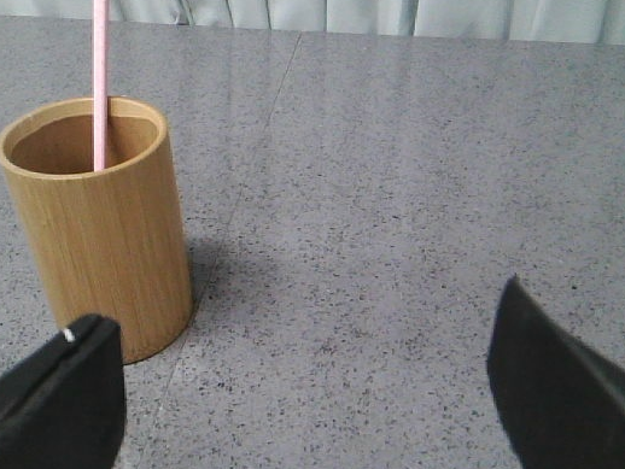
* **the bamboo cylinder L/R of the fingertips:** Left.
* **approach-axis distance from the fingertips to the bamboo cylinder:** 0.163 m.
